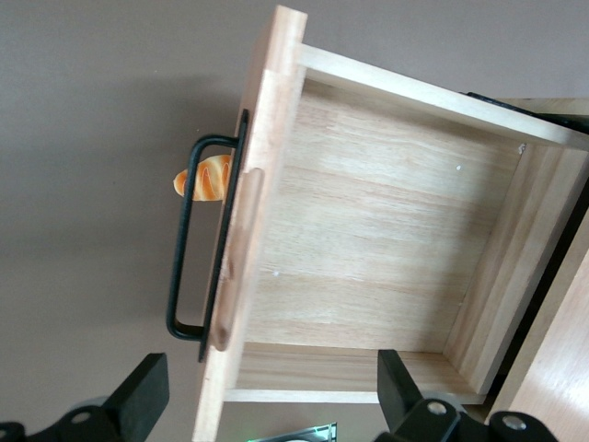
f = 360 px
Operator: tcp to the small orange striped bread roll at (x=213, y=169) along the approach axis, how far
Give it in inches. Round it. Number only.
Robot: 13
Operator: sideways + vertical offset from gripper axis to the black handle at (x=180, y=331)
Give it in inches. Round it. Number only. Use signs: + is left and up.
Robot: (3, -2)
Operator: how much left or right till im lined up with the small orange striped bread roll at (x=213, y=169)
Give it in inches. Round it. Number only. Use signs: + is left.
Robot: 4
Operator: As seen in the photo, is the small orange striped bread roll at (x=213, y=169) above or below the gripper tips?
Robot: above
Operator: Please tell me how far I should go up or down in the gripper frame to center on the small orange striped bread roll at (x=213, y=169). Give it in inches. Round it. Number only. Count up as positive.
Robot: 3
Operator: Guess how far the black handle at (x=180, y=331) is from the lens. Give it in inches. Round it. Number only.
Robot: 11
